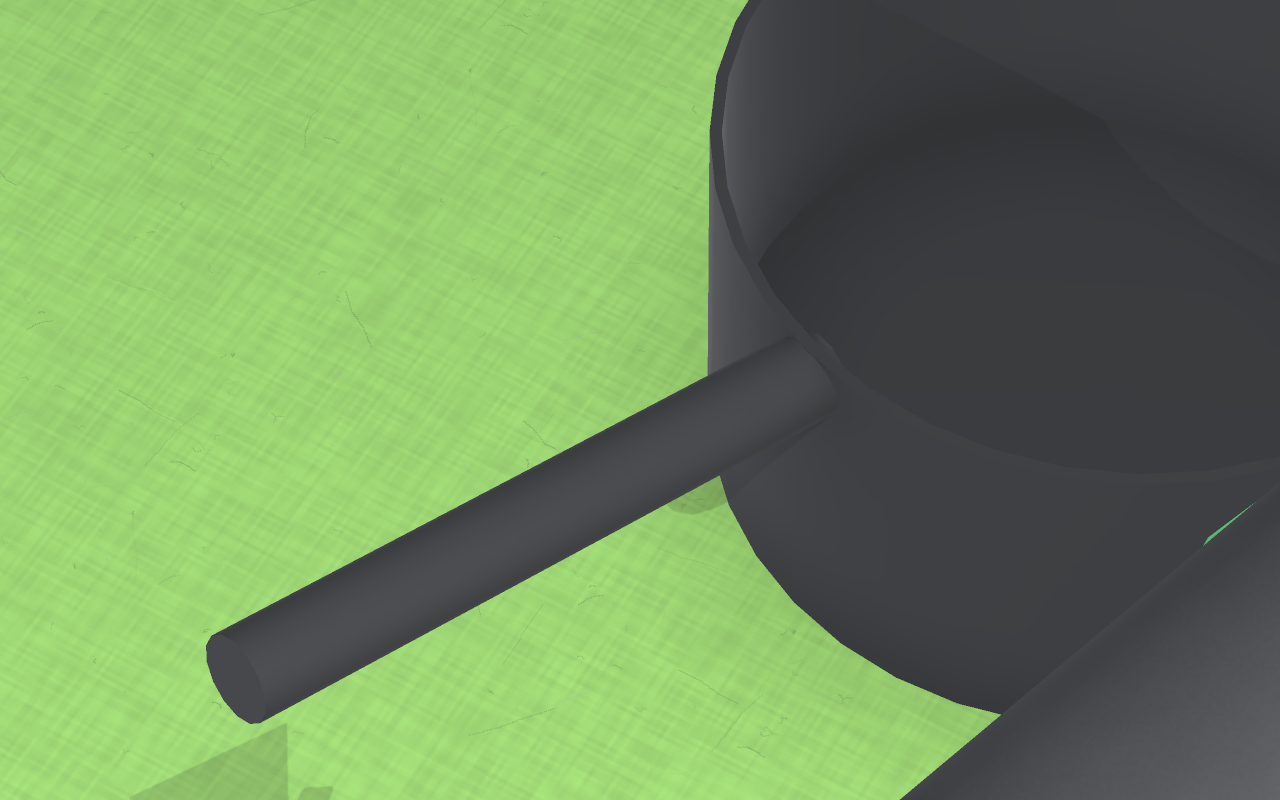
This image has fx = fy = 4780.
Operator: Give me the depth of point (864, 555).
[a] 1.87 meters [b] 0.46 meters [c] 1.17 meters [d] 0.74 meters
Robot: [c] 1.17 meters
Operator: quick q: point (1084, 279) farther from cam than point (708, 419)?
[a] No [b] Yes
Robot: [b] Yes
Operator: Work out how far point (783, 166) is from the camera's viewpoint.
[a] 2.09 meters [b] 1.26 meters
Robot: [b] 1.26 meters
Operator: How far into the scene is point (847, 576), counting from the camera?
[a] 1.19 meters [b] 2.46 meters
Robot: [a] 1.19 meters
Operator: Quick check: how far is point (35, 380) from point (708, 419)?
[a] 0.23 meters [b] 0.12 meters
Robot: [a] 0.23 meters
